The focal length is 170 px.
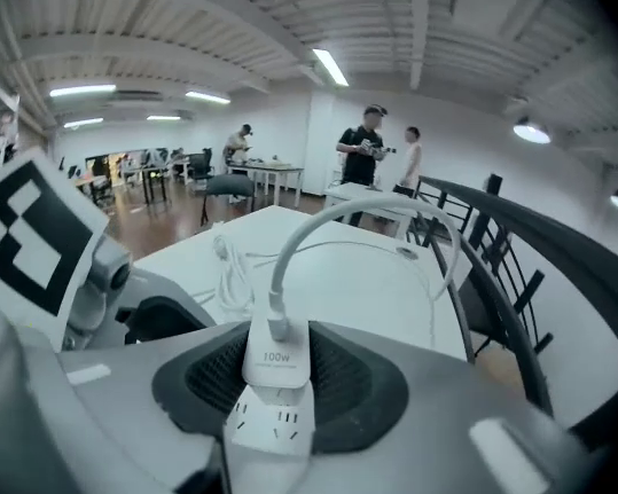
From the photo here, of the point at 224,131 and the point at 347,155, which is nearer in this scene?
the point at 347,155

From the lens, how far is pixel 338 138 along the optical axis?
10.843 feet

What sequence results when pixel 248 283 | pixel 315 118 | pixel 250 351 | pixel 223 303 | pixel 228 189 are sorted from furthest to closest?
pixel 315 118 > pixel 228 189 > pixel 248 283 > pixel 223 303 > pixel 250 351

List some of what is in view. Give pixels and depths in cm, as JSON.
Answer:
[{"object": "white charger", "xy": [273, 363], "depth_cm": 9.0}]

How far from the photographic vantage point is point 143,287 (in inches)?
3.62

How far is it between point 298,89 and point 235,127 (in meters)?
2.051

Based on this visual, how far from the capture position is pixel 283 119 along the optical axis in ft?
11.493

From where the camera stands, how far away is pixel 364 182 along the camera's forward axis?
69.54 inches

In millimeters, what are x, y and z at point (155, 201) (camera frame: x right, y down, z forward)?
(-3390, -1004, 2867)

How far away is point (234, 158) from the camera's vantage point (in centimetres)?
289.9

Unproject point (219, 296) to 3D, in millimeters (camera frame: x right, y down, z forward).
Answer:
(-131, 75, 231)

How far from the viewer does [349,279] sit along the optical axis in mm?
334

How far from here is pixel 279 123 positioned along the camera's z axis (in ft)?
11.716

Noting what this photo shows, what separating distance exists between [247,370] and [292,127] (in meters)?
4.491

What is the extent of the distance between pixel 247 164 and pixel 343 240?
3017 mm

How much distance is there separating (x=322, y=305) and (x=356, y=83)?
428.1cm

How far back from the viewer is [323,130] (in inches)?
131.13

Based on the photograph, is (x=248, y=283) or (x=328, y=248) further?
(x=328, y=248)
